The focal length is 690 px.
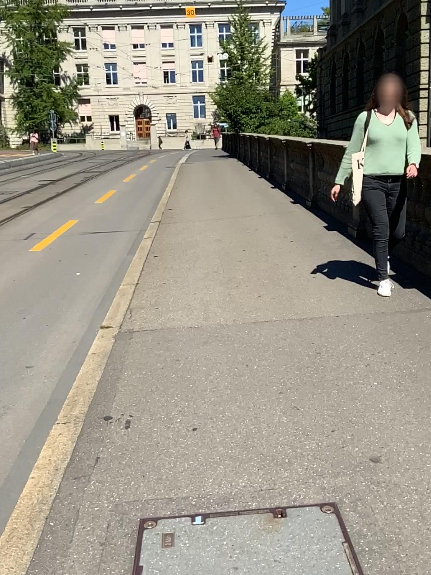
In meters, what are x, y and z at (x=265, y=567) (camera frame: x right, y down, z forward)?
(0.16, 0.90, 2.23)

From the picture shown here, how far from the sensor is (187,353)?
4397 mm

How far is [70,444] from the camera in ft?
10.6

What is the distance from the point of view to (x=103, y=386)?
393 centimetres

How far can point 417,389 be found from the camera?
11.8 feet

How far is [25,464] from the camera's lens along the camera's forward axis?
311 cm

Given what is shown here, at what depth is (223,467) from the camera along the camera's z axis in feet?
9.46

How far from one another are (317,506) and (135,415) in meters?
1.24

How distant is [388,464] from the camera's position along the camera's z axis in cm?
281

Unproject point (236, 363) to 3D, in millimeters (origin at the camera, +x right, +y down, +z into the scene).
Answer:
(124, 460, 4168)

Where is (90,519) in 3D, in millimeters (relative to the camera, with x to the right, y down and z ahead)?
(-466, 861, 2577)

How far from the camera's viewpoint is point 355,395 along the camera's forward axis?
3.56 m

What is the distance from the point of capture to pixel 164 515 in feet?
8.35
